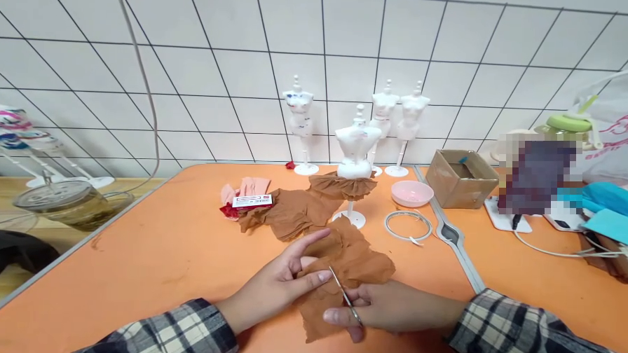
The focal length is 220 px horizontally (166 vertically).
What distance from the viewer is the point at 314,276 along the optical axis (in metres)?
0.244

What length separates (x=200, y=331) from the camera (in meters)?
0.207

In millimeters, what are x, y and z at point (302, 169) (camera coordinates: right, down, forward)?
(-26, -20, 586)

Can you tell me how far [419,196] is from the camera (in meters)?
0.434

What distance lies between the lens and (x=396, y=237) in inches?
13.77

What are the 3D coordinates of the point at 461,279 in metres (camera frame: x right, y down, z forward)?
(0.213, 0.199, 0.264)

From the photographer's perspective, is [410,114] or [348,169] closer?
[348,169]

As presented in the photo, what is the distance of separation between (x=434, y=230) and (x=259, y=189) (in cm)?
38.0

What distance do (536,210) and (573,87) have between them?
0.369m

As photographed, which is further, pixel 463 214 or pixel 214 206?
pixel 214 206

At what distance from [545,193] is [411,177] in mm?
272

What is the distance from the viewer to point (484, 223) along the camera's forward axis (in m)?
0.359

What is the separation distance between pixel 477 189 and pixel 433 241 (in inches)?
6.03

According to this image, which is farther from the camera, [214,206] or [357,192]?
[214,206]

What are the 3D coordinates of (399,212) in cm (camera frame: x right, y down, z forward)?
(16.9, 9.5, 40.3)

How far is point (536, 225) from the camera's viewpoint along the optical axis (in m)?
0.338

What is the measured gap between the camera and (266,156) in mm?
633

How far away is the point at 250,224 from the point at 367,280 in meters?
0.247

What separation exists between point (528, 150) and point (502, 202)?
0.132 meters

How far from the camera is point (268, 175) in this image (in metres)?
0.569

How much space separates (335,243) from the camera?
13.49 inches
